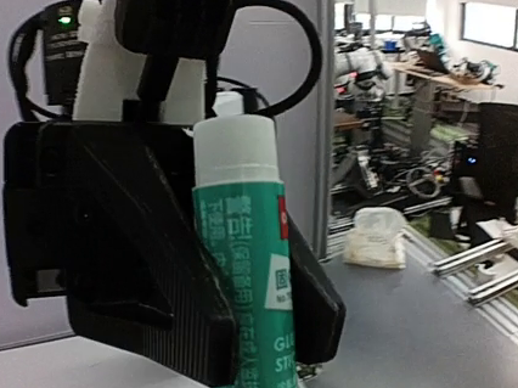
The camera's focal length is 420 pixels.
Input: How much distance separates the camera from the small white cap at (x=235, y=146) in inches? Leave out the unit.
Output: 3.2
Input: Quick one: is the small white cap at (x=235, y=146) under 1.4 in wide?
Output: yes
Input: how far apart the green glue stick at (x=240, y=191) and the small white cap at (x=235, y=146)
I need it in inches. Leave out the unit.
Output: 0.4
